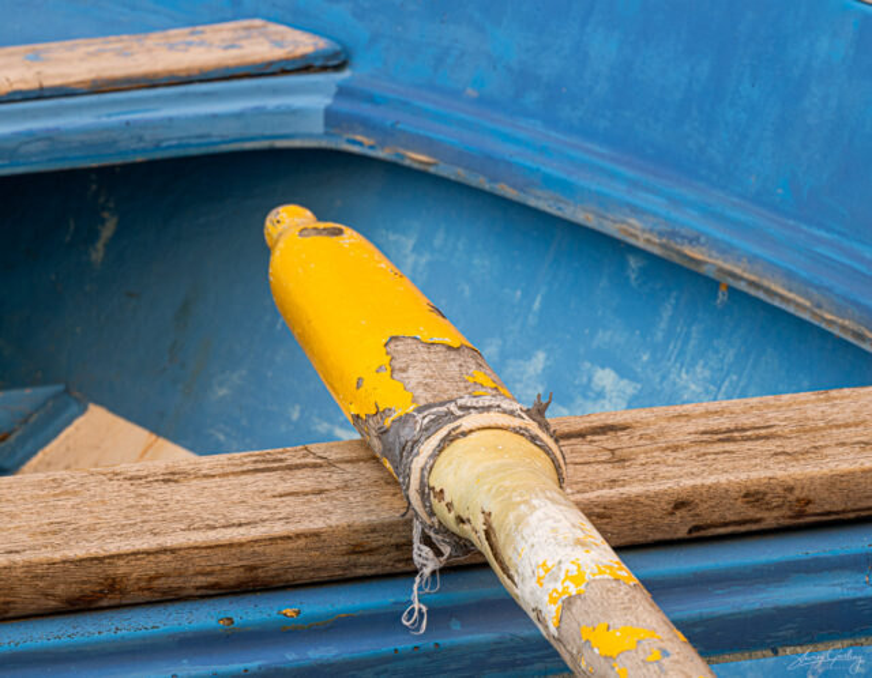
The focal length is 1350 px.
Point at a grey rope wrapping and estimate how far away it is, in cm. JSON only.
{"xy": [421, 456], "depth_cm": 73.2}
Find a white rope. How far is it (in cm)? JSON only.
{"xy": [424, 575], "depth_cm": 74.4}
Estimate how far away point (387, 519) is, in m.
0.764
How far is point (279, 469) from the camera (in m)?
0.824
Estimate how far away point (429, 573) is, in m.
0.750
